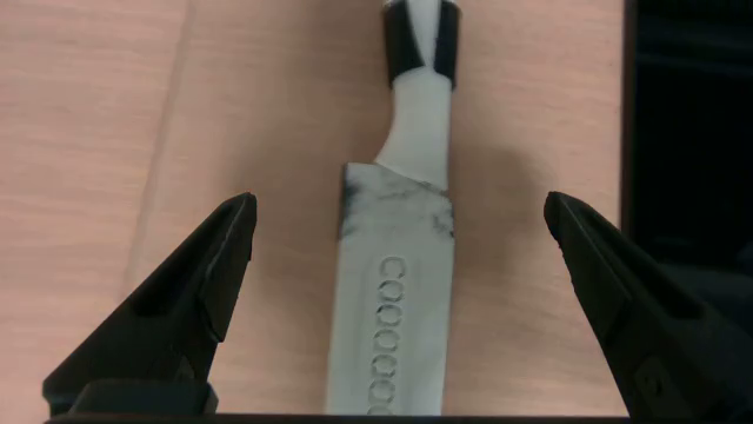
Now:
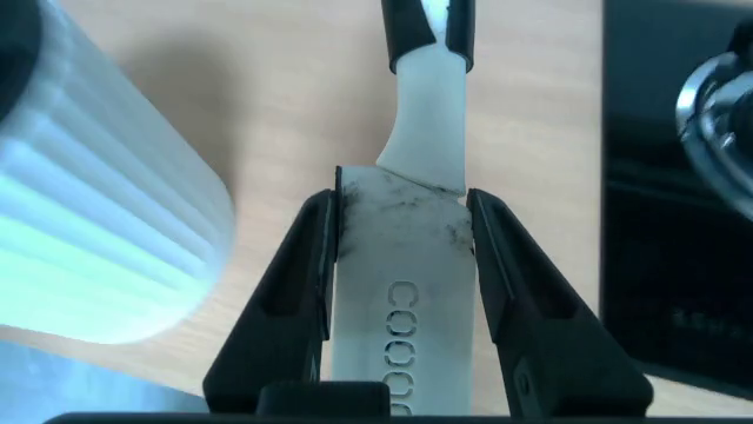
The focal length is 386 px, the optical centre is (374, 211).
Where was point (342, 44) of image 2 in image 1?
out of view
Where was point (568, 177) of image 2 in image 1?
[557, 18]
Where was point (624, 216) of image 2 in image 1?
[663, 87]
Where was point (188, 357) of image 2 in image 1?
out of view
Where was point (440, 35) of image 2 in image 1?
moved
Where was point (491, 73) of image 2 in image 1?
out of view
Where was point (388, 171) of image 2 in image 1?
moved
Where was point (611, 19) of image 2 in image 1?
out of view
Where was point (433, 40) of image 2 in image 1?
moved
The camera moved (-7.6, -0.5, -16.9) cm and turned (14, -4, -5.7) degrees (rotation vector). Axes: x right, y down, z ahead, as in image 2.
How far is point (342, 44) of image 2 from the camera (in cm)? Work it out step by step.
Match in image 1: out of view, so can't triangulate
Depth ≈ 43.5 cm
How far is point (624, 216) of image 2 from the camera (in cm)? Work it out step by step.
Match in image 1: (663, 87)
Lens distortion: small
Corrected for the turn = (663, 87) rotated by (-14, 4, 5.7) degrees = (701, 212)
Parallax in x = 701 − 624 = 77 px
Pixels from centre = 701 − 374 = 327 px
Depth = (focal length × move right − pixels from centre × move ahead) ÷ parallax = (386 × (-7.6) − 327 × (-16.9)) ÷ 77 = (-2933.6 − (-5526.3)) ÷ 77 = 2592.7 ÷ 77 = 33.7 cm
